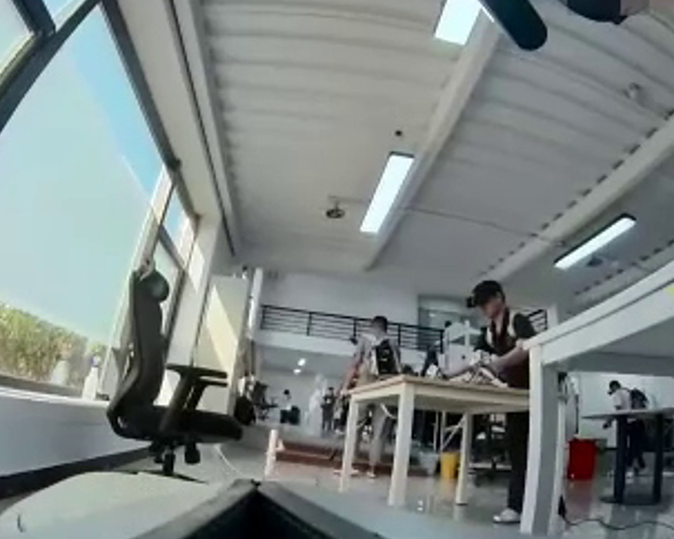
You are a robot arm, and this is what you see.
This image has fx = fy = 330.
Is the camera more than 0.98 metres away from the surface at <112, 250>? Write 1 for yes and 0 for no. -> 1
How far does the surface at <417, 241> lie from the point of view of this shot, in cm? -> 445.4 centimetres
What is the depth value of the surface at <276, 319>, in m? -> 4.497 metres
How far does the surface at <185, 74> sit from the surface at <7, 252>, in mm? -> 1706 millimetres
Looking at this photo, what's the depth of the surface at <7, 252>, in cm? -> 102.1 centimetres
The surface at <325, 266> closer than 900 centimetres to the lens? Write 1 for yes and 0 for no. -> 1
